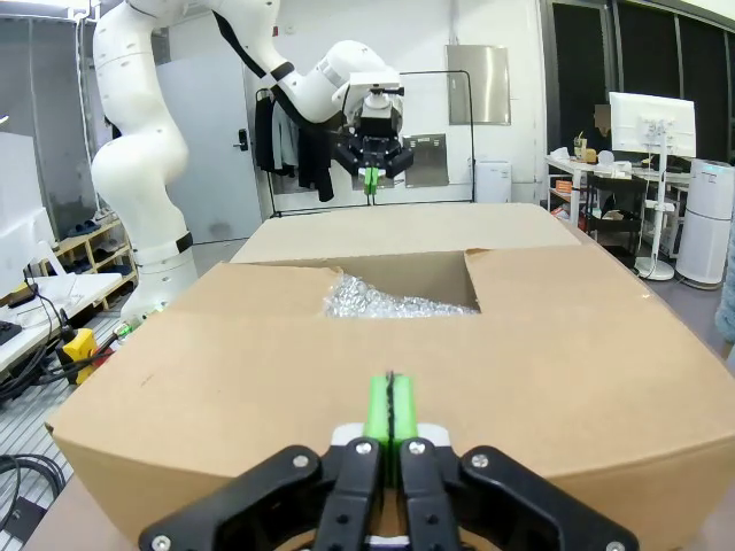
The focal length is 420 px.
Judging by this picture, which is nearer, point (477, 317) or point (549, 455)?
point (549, 455)

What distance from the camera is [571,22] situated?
10.589 feet

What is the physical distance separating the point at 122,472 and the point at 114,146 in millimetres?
567

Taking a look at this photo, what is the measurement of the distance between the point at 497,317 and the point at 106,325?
919 mm

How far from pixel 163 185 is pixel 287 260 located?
0.406 meters

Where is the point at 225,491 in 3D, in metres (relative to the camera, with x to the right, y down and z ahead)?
(-0.034, 0.049, 0.085)

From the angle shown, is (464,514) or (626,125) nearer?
(464,514)

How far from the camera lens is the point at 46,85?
86.99 inches

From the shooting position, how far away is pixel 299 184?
13.488ft

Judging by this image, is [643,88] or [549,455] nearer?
[549,455]

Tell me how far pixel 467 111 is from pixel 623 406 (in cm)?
408.3

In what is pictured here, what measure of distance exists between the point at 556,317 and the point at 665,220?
11.045ft

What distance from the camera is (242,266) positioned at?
0.360 metres

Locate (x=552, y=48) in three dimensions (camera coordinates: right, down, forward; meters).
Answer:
(1.873, -2.384, 3.364)

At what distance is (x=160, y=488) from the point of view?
0.474ft

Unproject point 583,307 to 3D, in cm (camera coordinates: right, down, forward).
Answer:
(13.4, 1.4, 23.0)

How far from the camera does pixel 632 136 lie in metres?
2.462

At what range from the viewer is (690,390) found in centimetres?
14.5

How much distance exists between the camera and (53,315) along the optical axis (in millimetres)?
751

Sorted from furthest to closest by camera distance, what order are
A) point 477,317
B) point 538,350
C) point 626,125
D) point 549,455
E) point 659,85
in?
point 659,85 > point 626,125 > point 477,317 > point 538,350 > point 549,455

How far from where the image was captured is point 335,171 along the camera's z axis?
13.642ft

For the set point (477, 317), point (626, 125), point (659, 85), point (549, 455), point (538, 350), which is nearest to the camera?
point (549, 455)

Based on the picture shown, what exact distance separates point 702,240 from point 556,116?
2.090 m
